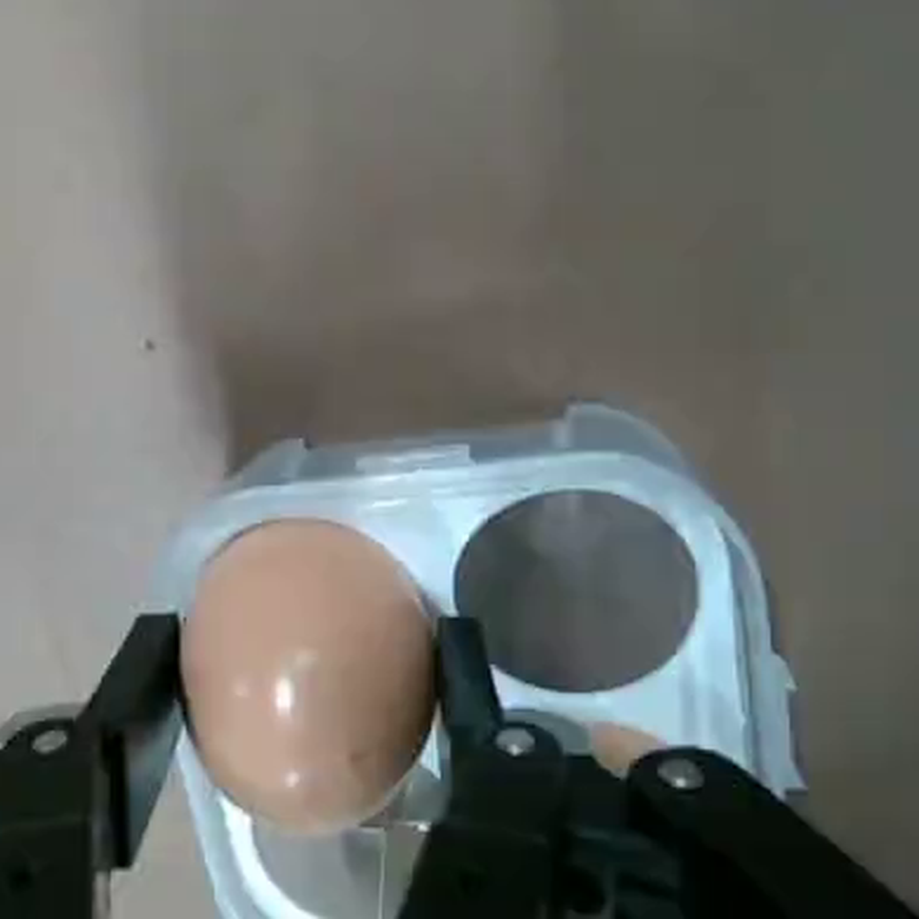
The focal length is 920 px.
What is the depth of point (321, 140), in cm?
16.9
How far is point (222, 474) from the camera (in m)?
0.189
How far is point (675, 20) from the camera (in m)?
0.155
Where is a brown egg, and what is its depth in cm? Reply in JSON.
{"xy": [305, 672], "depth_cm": 13.1}
